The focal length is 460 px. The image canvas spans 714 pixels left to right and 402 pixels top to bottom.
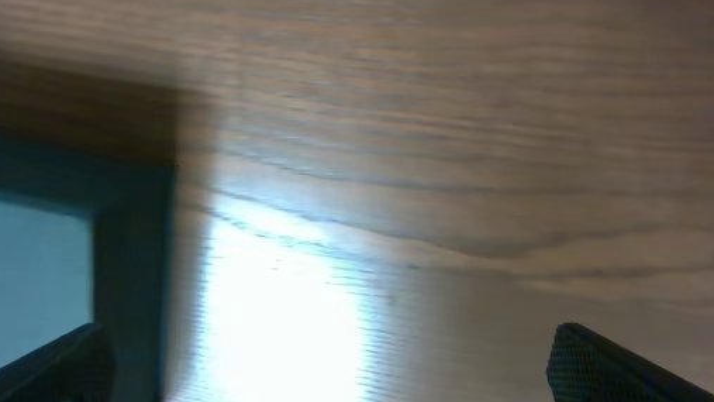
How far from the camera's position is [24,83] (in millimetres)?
257

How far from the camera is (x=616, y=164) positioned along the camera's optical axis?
24.9cm

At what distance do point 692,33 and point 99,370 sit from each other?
0.280 meters

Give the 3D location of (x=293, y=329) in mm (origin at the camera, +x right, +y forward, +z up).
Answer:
(-41, 292, -82)

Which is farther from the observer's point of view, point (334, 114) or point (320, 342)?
point (320, 342)

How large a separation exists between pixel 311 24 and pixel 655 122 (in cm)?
18.4

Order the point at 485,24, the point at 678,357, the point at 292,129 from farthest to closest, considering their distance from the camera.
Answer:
the point at 678,357, the point at 292,129, the point at 485,24

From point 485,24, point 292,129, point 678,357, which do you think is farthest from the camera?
point 678,357

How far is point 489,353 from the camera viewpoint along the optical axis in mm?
286

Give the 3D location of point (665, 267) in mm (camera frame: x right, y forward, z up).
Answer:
(170, 263, -37)

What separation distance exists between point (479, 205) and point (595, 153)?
0.065 metres

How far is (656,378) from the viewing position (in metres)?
0.075

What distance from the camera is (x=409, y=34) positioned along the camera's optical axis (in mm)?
237

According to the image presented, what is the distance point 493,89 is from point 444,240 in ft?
0.286

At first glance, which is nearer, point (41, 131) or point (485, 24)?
point (485, 24)

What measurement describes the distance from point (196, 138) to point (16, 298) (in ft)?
0.392

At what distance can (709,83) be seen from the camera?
0.769ft

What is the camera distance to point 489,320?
0.280 m

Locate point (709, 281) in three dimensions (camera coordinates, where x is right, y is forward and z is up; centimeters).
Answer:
(19.4, 26.3, -4.4)

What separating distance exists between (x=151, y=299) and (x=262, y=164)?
0.357ft

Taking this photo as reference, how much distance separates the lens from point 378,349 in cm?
29.1

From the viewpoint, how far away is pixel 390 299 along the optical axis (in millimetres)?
281

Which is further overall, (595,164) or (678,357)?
(678,357)
